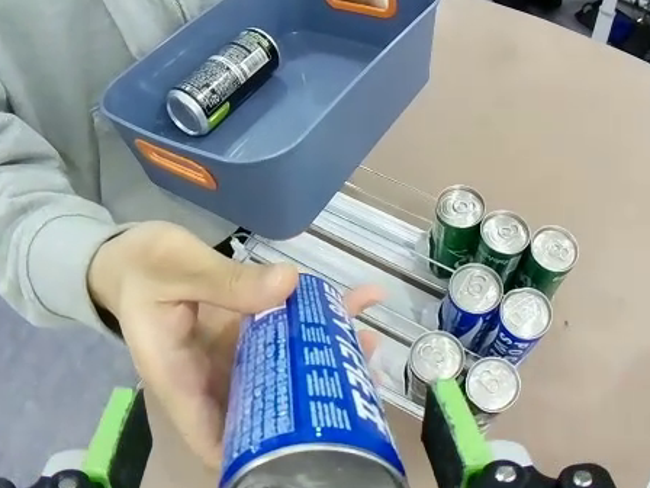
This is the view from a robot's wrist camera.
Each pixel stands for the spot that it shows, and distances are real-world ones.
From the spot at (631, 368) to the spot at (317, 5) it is twenty-two inches.
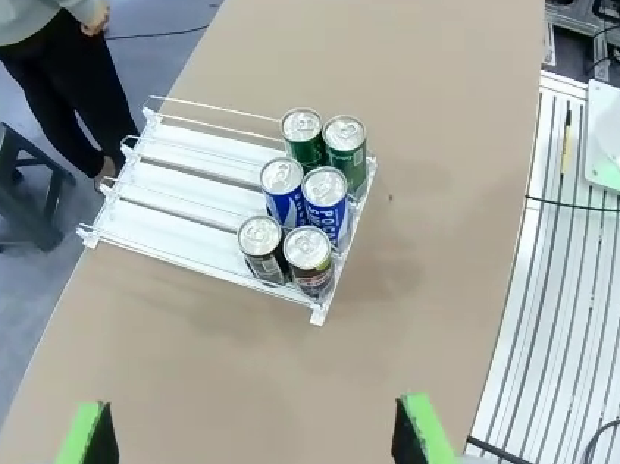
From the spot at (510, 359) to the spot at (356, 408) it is eleven inches.
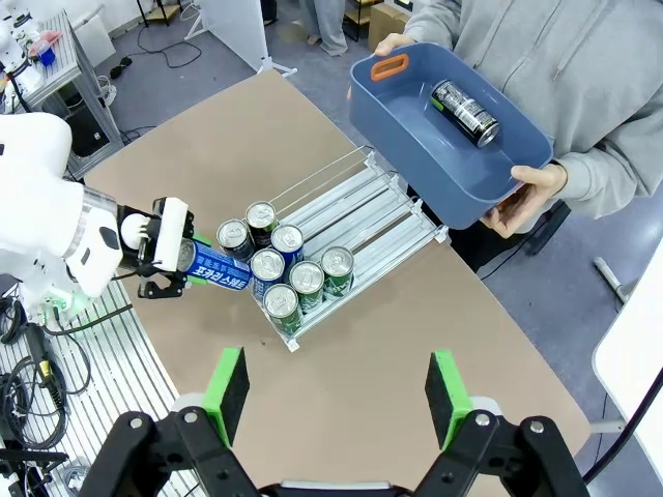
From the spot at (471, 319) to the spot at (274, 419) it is sixteen inches.
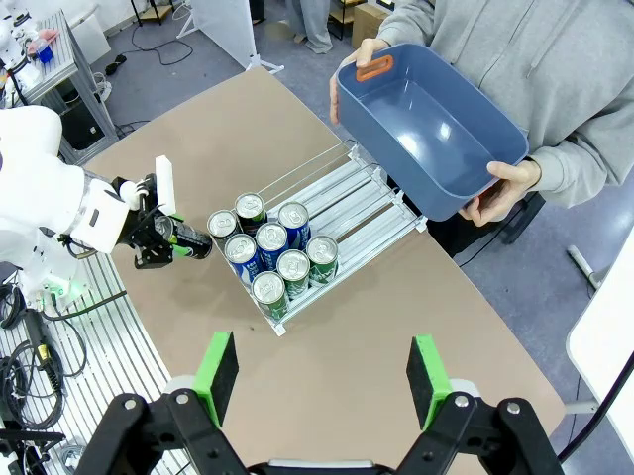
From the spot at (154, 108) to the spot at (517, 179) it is eighty-six inches.
